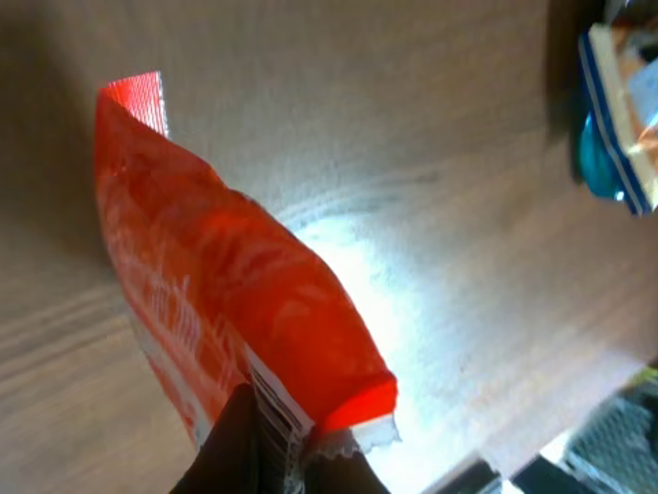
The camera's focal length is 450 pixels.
> How much should the claw move across and up or down to aim at the packet seen at (649, 63)?
Options: left by 0.24 metres; down by 0.06 metres | right by 0.24 metres; down by 0.06 metres | left by 0.24 metres; up by 0.06 metres | right by 0.24 metres; up by 0.06 metres
right by 0.24 metres; up by 0.06 metres
